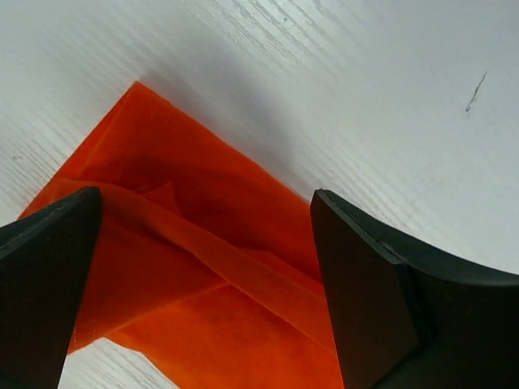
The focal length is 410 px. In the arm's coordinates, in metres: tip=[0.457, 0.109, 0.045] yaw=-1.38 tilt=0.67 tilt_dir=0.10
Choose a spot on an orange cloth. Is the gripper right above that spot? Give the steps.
Orange cloth: at (206, 283)
Where the gripper would land: (203, 185)
Gap right in the picture: about 0.001 m
Gap up in the picture: about -0.039 m
Picture right, in the arm's axes = (cos(yaw), sin(yaw)) = (cos(-1.38), sin(-1.38)) = (0.190, -0.982)
Picture up, in the arm's axes = (-sin(yaw), cos(yaw)) = (0.982, 0.190)
Move = gap right * picture right + gap up * picture up = 0.001 * (0.190, -0.982) + (-0.039) * (0.982, 0.190) = (-0.038, -0.008) m
New position = tip + move = (0.457, 0.109) + (-0.038, -0.008) = (0.419, 0.101) m
Distance to move = sqrt((-0.038)^2 + (-0.008)^2) = 0.039 m
Lined up (within 0.02 m)? 0.039 >= 0.02, so no
